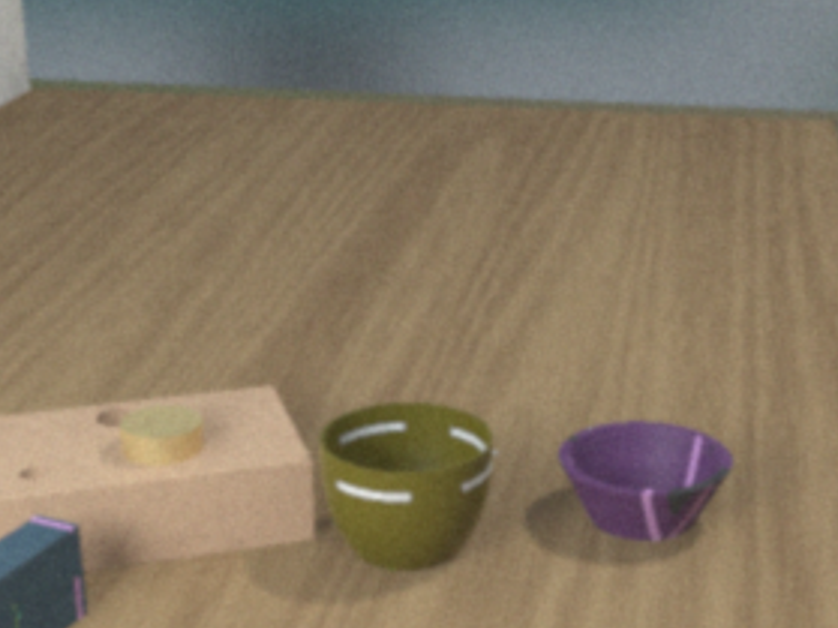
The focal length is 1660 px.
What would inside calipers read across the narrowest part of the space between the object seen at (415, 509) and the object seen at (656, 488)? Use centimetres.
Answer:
3.4 centimeters
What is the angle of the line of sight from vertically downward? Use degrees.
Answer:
70°
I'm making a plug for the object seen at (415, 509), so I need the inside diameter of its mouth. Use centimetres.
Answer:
7.0 centimeters
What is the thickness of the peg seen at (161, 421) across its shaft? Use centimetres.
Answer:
3.5 centimeters
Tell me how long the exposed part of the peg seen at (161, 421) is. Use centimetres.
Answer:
1.3 centimeters
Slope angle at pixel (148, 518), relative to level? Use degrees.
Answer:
90°
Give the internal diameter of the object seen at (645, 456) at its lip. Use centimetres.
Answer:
6.8 centimeters
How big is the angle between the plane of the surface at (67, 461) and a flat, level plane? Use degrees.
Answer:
0°
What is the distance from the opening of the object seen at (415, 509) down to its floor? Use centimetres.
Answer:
4.9 centimeters
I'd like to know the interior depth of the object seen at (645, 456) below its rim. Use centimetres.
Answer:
2.8 centimeters
